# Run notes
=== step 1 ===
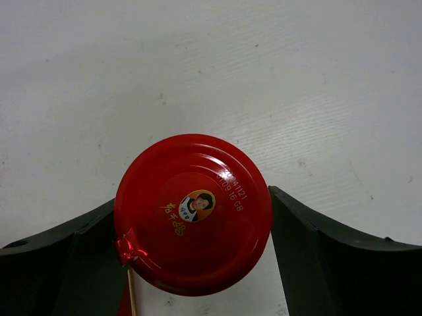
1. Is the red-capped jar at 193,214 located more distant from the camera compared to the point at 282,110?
no
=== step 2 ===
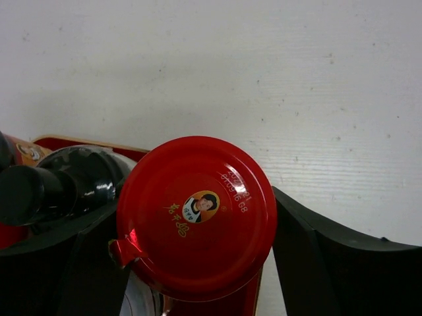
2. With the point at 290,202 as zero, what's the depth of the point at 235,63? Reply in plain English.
The front-to-back separation from the point at 290,202 back to the point at 235,63 is 15.4 centimetres.
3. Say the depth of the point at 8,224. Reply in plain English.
The distance between the camera and the point at 8,224 comes out to 9.8 centimetres.
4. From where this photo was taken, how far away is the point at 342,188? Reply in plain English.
Measured from the camera, the point at 342,188 is 23.2 centimetres away.
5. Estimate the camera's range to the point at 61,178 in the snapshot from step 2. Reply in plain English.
The depth of the point at 61,178 in the snapshot from step 2 is 11.3 centimetres.
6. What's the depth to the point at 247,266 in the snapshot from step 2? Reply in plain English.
Relative to the camera, the point at 247,266 in the snapshot from step 2 sits at a depth of 10.0 centimetres.
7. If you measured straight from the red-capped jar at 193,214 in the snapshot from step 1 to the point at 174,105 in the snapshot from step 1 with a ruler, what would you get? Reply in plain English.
The distance separating the red-capped jar at 193,214 in the snapshot from step 1 and the point at 174,105 in the snapshot from step 1 is roughly 16.8 centimetres.
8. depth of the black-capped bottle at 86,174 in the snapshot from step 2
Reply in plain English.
Relative to the camera, the black-capped bottle at 86,174 in the snapshot from step 2 sits at a depth of 12.9 centimetres.
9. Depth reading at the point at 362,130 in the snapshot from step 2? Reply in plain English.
The camera depth at the point at 362,130 in the snapshot from step 2 is 24.2 centimetres.
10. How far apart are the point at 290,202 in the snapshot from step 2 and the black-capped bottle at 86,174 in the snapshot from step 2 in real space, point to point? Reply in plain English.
The direct distance between the point at 290,202 in the snapshot from step 2 and the black-capped bottle at 86,174 in the snapshot from step 2 works out to 10.0 centimetres.
